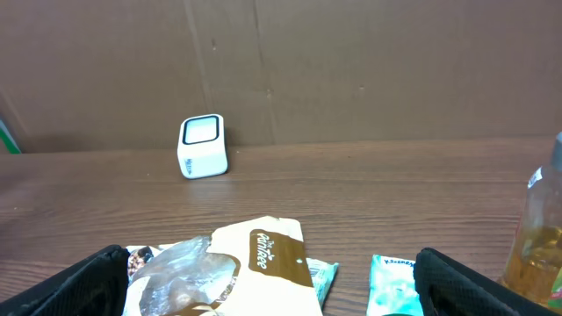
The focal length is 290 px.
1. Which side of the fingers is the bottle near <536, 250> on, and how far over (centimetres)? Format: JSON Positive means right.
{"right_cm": 19.3}
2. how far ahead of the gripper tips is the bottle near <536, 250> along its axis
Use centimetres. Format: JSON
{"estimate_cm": 9.3}
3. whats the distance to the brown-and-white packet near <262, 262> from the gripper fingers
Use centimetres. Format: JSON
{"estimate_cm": 19.3}
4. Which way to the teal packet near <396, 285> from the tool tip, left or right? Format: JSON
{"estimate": "right"}
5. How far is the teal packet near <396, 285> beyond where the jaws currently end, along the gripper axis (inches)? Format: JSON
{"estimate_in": 4.5}
